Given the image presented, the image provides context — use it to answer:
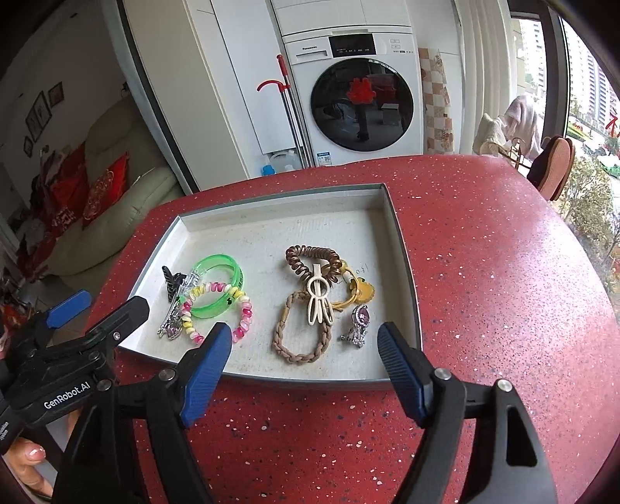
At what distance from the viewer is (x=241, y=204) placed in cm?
29.5

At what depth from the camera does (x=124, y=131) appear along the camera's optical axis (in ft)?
3.224

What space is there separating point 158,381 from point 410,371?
90 millimetres

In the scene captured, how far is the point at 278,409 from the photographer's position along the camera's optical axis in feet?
0.509

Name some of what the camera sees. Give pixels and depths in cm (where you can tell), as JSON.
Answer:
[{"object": "washing machine", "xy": [360, 97], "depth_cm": 88.4}, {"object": "tray", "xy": [403, 248], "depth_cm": 18.6}, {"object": "braided band", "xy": [302, 330]}]

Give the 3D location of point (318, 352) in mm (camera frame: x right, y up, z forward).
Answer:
(11, -65, 171)

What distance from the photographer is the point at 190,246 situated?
0.313 m

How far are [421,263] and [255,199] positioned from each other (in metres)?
0.208

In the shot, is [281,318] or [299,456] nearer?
[299,456]

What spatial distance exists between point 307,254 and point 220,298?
0.095 meters

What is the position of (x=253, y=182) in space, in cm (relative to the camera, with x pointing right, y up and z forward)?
(-8.9, 14.9, 40.3)

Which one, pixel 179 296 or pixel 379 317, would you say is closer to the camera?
pixel 379 317

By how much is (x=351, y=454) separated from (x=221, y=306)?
0.564ft

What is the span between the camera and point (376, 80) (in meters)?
0.806

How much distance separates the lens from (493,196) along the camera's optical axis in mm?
248

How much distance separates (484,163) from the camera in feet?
0.997

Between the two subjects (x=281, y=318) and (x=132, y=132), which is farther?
(x=132, y=132)

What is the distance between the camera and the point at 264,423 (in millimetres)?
149
